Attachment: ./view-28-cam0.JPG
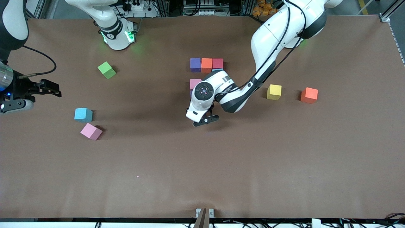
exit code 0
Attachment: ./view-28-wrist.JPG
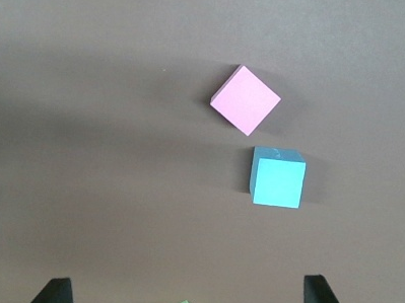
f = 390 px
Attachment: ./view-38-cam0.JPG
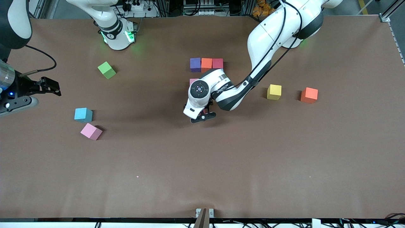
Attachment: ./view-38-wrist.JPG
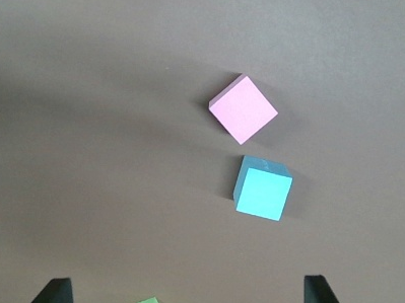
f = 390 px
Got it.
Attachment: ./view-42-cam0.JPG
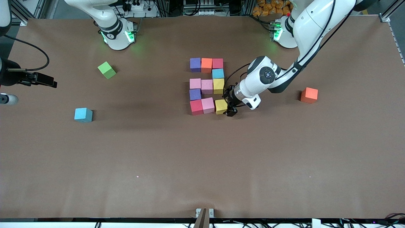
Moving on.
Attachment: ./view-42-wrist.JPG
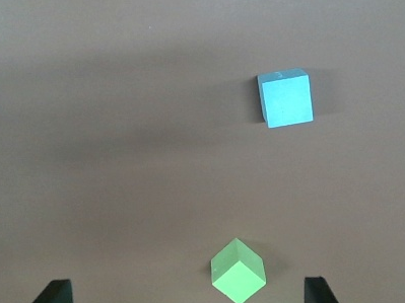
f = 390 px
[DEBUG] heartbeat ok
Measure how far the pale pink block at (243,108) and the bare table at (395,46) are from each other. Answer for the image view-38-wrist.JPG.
about 8.9 inches

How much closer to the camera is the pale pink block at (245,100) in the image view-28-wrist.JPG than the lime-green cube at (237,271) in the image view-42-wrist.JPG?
4.9 inches

